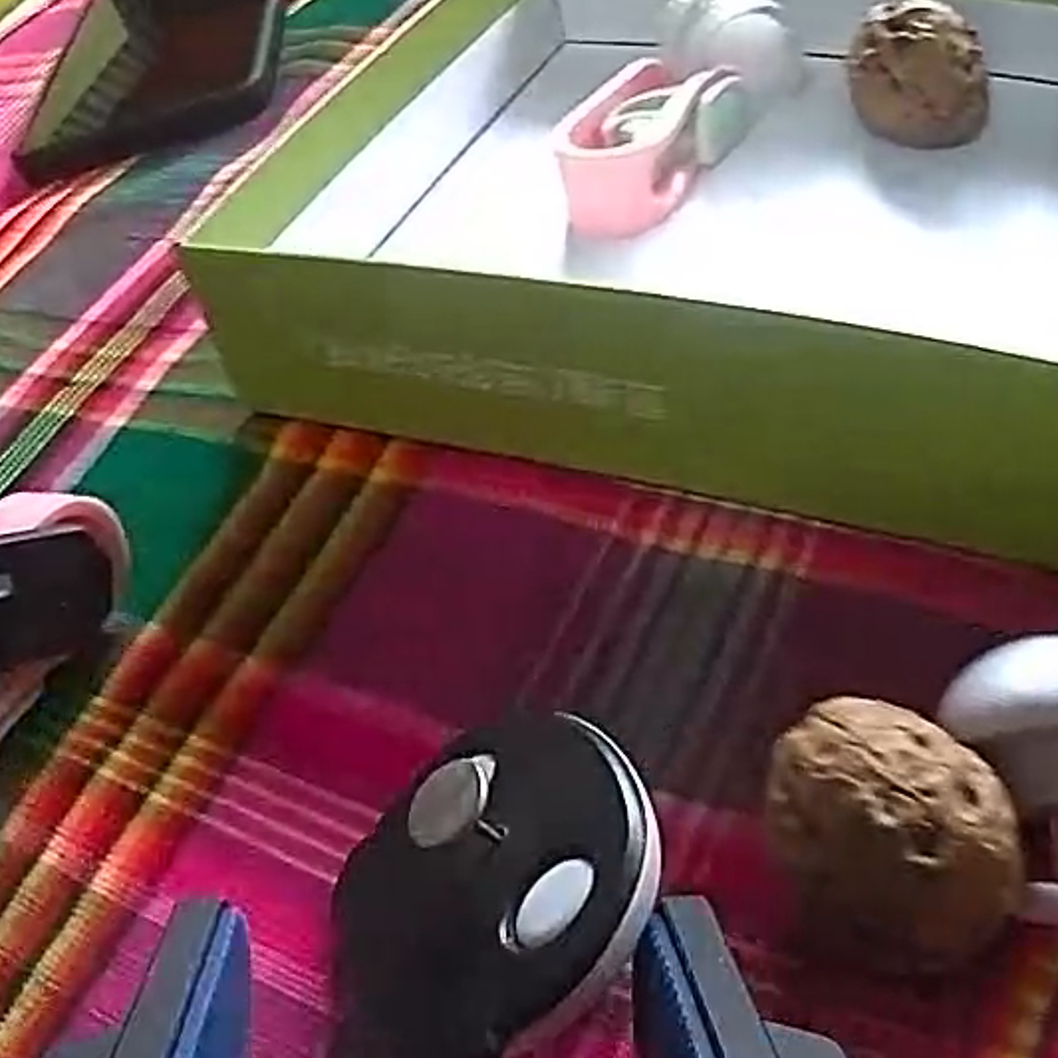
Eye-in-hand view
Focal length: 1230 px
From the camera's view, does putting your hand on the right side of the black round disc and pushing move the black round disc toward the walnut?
no

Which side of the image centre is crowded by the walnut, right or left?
right

